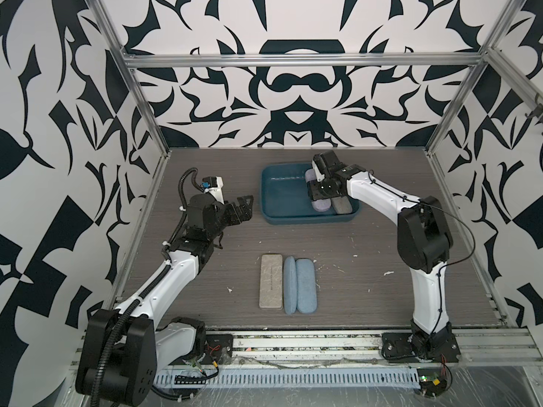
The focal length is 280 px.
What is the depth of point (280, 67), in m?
0.989
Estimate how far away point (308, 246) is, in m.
0.955
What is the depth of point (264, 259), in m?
0.887
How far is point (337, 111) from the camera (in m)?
1.131
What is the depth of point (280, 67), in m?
0.988
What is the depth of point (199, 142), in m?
1.246
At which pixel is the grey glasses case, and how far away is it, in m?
(342, 205), 1.014 m
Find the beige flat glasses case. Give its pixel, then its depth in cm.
(271, 281), 83.9 cm
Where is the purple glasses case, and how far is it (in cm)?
(320, 205), 95.0 cm
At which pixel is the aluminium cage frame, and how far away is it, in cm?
(352, 57), 97.3 cm
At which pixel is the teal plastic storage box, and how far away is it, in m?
(285, 199), 1.042 m
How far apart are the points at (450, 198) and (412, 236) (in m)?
0.736
